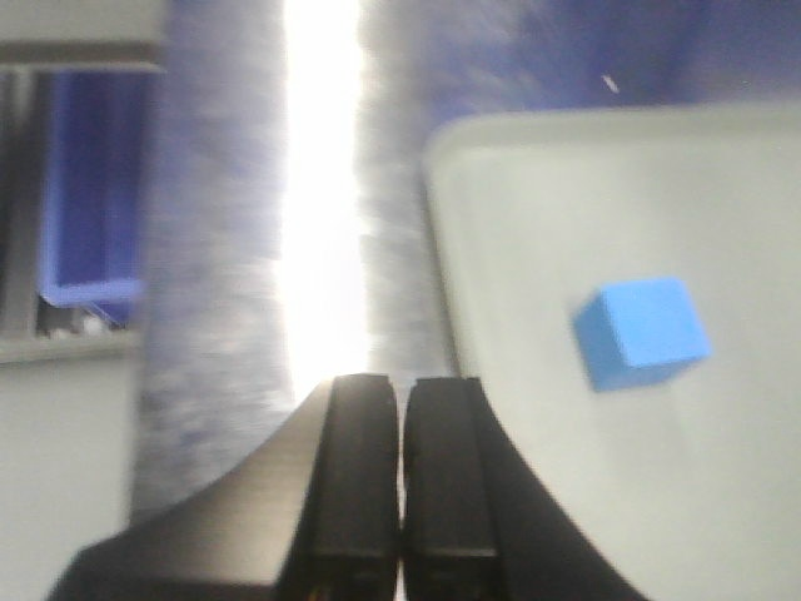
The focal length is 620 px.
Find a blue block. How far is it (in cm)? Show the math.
Pixel: (638, 331)
Opposite edges: (623, 281), (657, 382)
Span in the image = sqrt((657 - 623)^2 + (382 - 281)^2) = 107 px
True span: about 4.3 cm
Depth = focal length * true span / span in the image = 620 * 4.3 / 107 = 24.9 cm
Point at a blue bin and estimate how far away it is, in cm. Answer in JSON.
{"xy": [102, 140], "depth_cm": 96.3}
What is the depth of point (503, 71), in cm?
35.4
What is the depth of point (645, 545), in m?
0.232
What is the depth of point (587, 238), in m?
0.296
